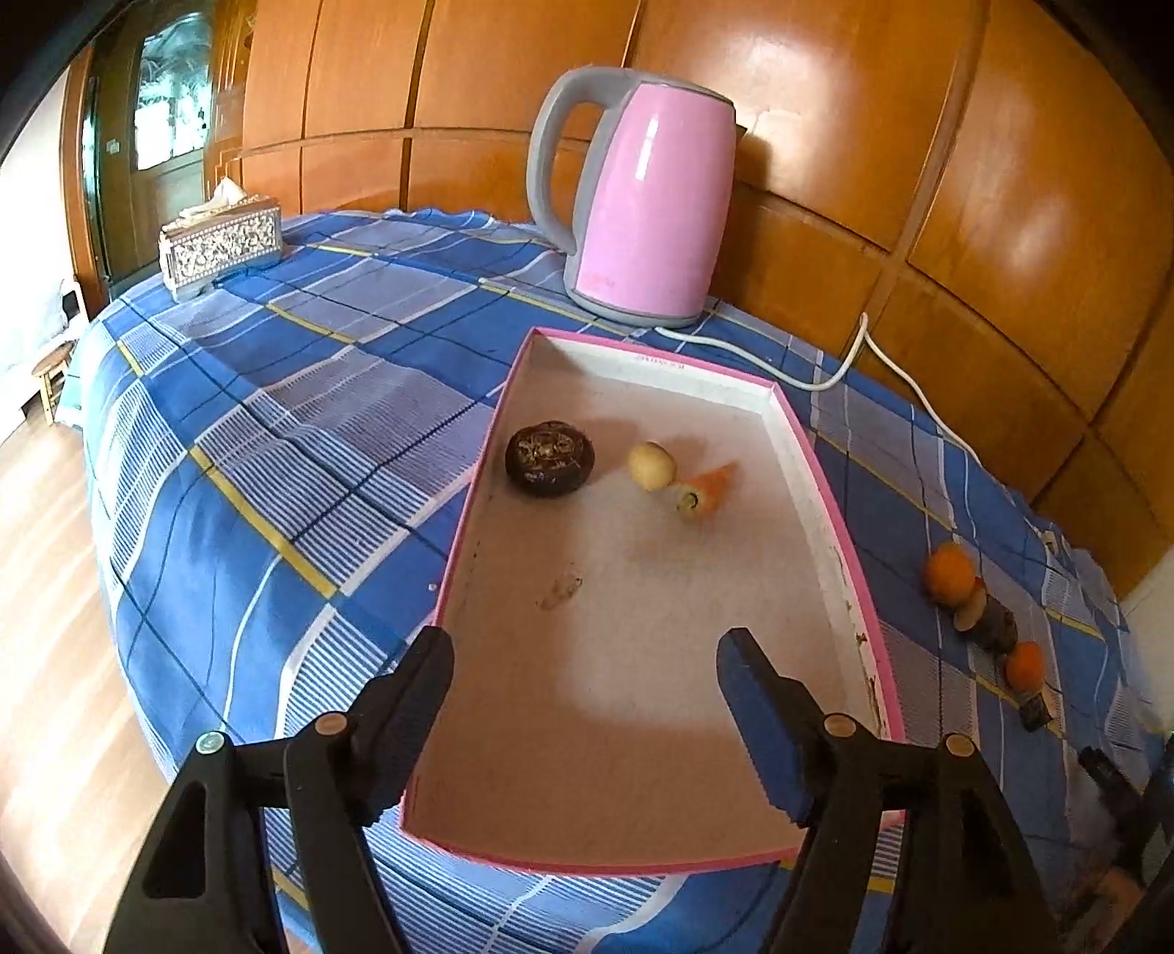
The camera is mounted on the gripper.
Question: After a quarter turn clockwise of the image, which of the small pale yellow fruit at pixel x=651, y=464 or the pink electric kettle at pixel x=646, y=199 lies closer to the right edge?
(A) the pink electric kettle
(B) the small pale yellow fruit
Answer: A

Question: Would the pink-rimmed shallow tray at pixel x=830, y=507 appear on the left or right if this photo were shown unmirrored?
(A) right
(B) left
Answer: A

